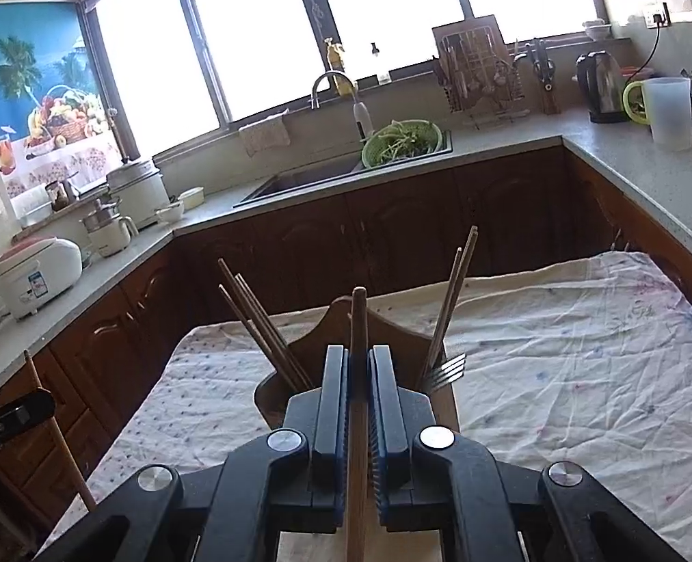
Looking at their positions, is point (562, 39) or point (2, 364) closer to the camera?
point (2, 364)

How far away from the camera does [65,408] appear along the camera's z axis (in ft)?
3.159

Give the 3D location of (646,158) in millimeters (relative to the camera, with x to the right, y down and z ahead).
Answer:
(651, -251, 714)

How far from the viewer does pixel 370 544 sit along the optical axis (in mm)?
314

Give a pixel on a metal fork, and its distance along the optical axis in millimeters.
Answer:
[447, 369], 304 millimeters

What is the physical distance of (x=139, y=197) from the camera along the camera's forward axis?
1.696 meters

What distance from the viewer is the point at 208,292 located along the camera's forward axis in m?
1.642

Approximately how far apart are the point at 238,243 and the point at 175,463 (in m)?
1.108

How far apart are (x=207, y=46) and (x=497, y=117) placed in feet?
4.935

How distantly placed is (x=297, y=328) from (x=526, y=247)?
0.913 m

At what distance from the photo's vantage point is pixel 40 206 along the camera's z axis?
147.8 cm

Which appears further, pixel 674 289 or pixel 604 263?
pixel 604 263

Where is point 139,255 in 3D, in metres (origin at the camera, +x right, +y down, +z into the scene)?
(-0.725, -0.080, 1.352)

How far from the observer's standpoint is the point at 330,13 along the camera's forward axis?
5.472ft

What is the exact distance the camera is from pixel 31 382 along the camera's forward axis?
0.869 metres

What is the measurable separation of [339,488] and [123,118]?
2613 mm

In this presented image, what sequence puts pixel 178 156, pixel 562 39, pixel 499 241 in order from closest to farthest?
pixel 499 241, pixel 562 39, pixel 178 156

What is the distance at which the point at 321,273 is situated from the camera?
148.6 centimetres
